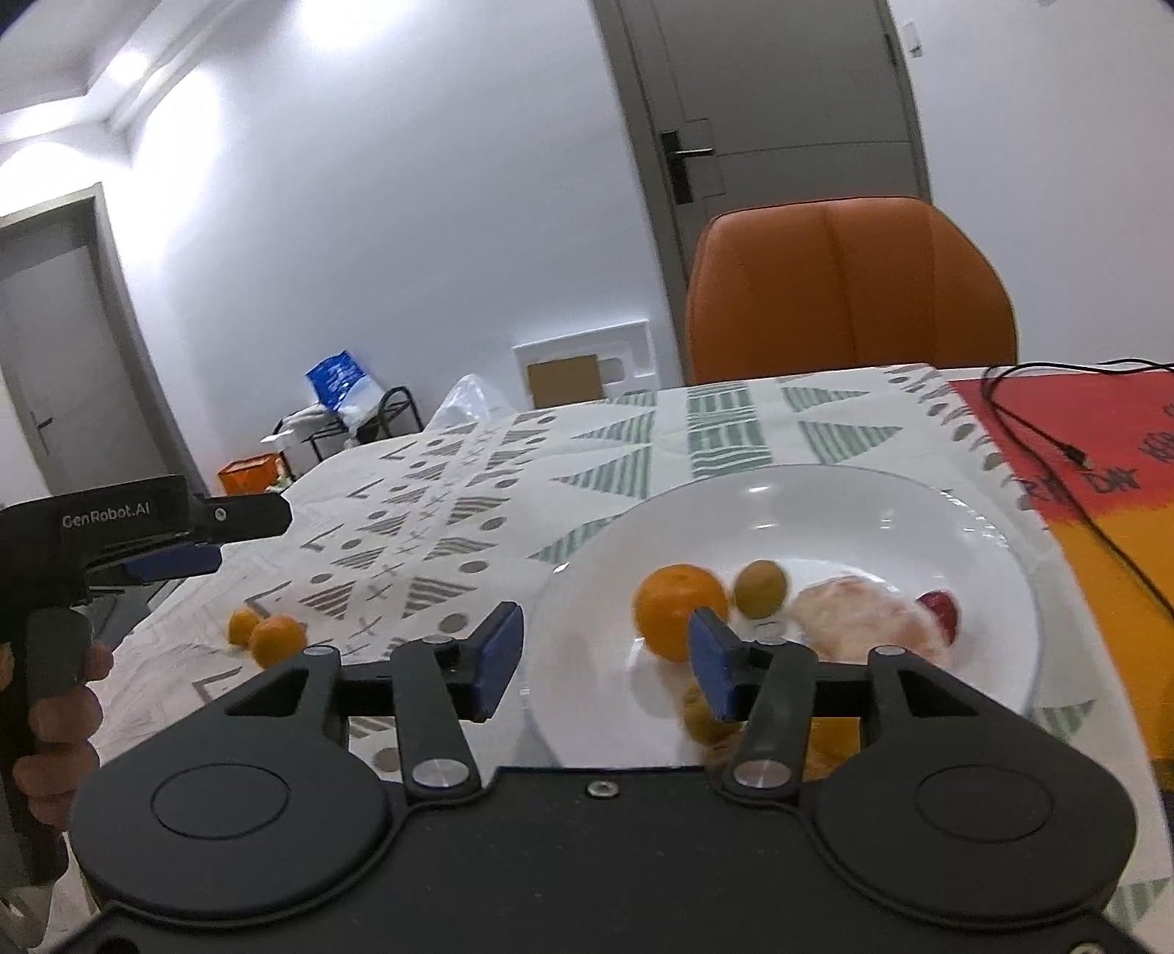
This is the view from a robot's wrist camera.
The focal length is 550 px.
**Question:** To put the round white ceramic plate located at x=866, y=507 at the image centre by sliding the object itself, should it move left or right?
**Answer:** Left.

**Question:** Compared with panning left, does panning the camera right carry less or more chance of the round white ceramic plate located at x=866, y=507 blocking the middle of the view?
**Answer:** More.

